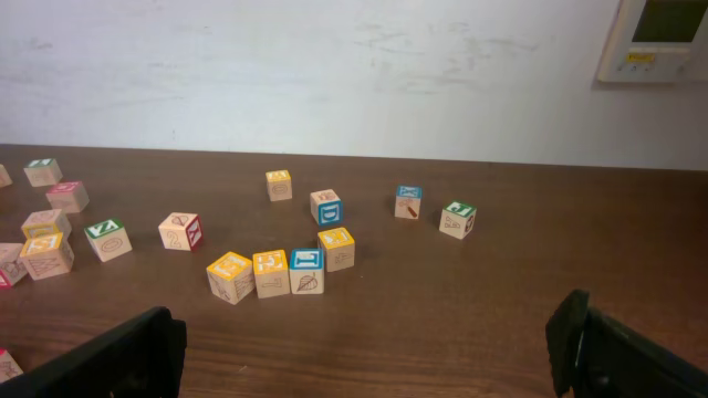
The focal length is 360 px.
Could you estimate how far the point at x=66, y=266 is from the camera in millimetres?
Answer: 364
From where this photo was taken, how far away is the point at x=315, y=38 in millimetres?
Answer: 549
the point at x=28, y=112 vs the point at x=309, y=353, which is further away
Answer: point at x=28, y=112
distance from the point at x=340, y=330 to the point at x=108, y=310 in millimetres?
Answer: 211
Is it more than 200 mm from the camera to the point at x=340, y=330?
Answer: Yes.
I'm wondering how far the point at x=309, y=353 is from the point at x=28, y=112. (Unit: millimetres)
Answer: 699
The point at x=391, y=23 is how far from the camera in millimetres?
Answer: 533
